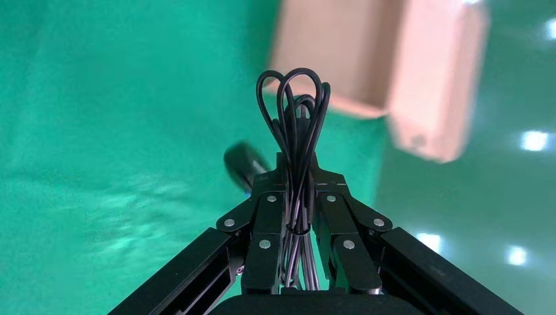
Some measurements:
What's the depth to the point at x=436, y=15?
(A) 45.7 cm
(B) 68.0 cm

A

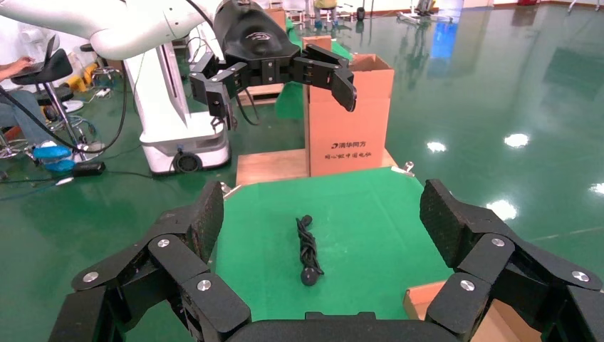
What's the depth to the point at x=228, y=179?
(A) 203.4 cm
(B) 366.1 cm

A

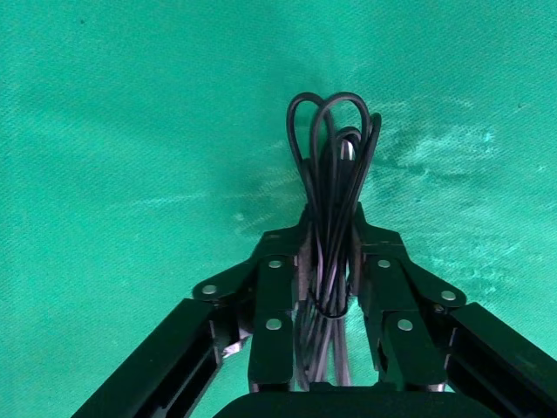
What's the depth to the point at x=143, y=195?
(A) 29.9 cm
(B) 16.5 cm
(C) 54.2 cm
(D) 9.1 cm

B

